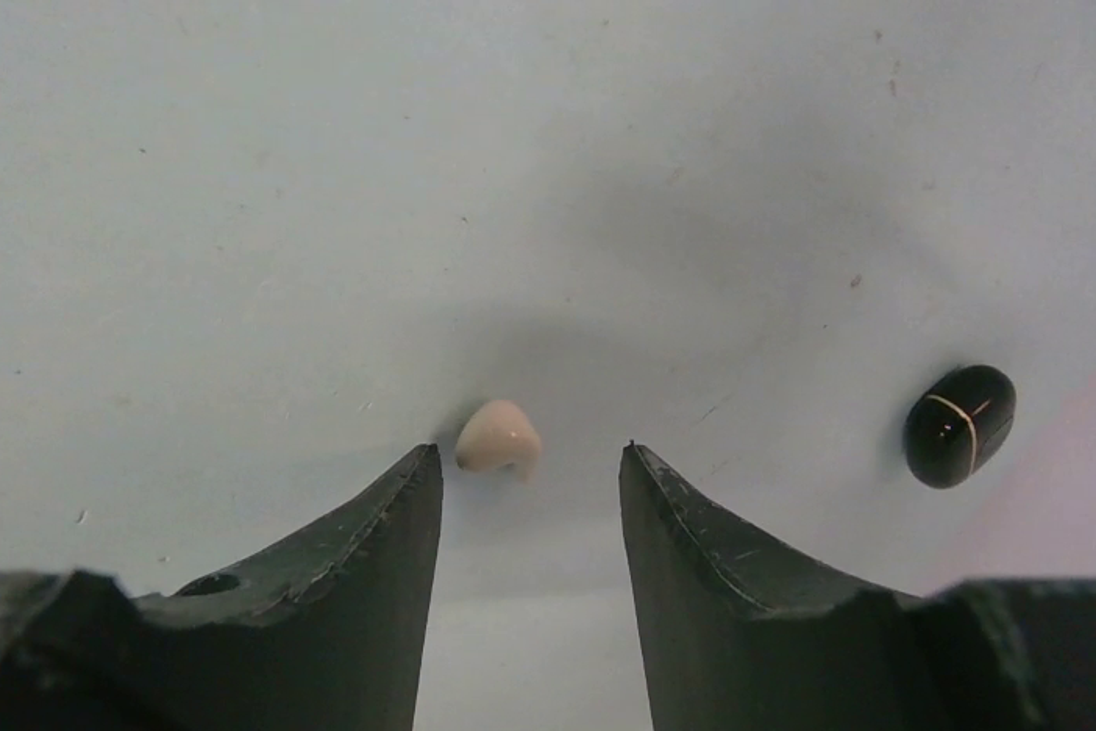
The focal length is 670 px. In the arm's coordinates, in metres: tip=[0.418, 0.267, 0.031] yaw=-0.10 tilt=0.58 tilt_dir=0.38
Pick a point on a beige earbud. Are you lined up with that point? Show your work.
Beige earbud: at (500, 438)
Going straight down, the gripper lands at: (508, 430)
Error right in the image ≈ -0.002 m
Error up in the image ≈ 0.000 m
Image right, in the arm's axes = (cos(yaw), sin(yaw)) = (cos(-0.10), sin(-0.10)) = (0.995, -0.100)
Image up, in the arm's axes = (-sin(yaw), cos(yaw)) = (0.100, 0.995)
Move = error right · image right + error up · image up = -0.002 · (0.995, -0.100) + 0.000 · (0.100, 0.995) = (-0.002, 0.000) m
Goal = tip + move = (0.418, 0.267) + (-0.002, 0.000) = (0.416, 0.267) m
Distance to move = √((-0.002)² + 0.000²) = 0.002 m
Lined up (within 0.02 m)? 0.002 < 0.02, so yes
